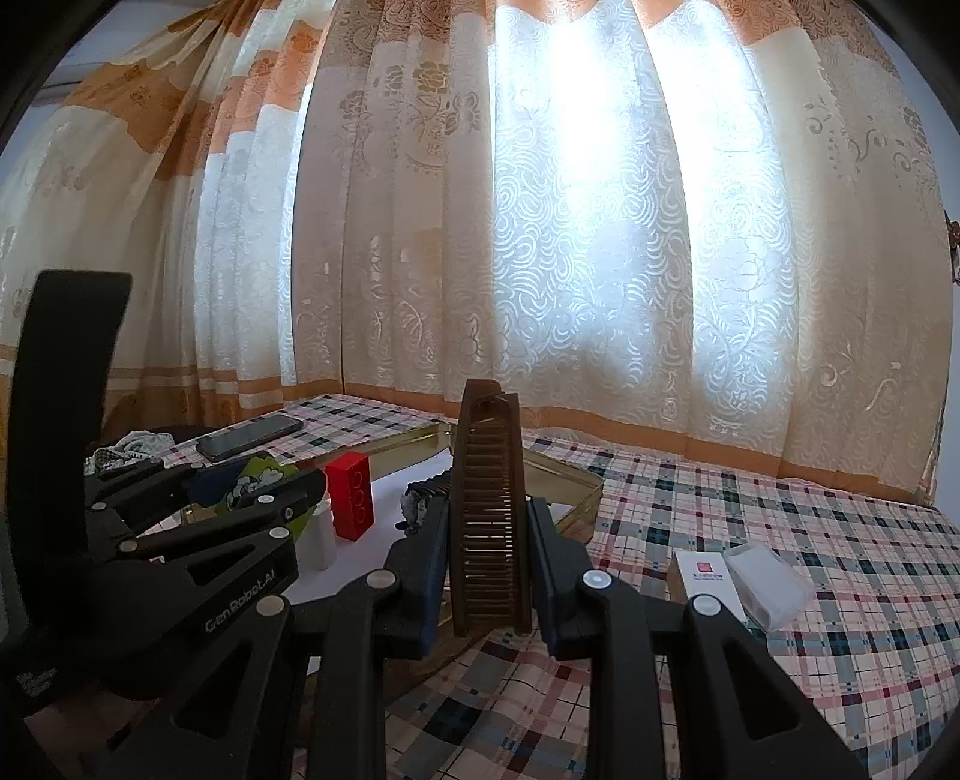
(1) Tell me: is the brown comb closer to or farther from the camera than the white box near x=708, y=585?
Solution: Closer.
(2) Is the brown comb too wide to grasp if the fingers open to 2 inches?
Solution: No.
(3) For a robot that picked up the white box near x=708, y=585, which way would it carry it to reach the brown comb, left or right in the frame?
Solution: Left.
